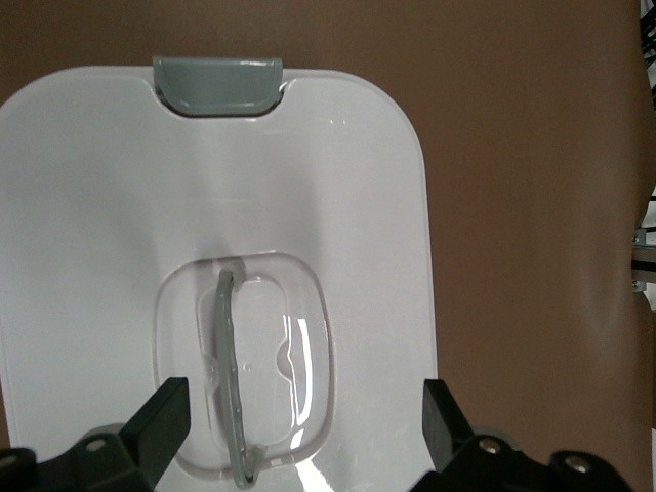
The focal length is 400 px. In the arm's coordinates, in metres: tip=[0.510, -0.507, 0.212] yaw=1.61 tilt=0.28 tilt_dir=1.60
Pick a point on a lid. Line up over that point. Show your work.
Lid: at (133, 200)
Spot straight below the gripper: (280, 347)
Error right in the image: about -0.073 m
Error up in the image: about 0.086 m
Image right, in the arm's axes = (cos(yaw), sin(yaw)) = (cos(1.61), sin(1.61)) = (-0.039, 0.999)
Image up, in the arm's axes = (-sin(yaw), cos(yaw)) = (-0.999, -0.039)
Move = error right * image right + error up * image up = -0.073 * (-0.039, 0.999) + 0.086 * (-0.999, -0.039) = (-0.083, -0.076) m
New position = tip + move = (0.510, -0.507) + (-0.083, -0.076) = (0.427, -0.583) m
Length of the move = sqrt((-0.083)^2 + (-0.076)^2) = 0.113 m
Already lined up (within 0.02 m)? 0.113 >= 0.02, so no
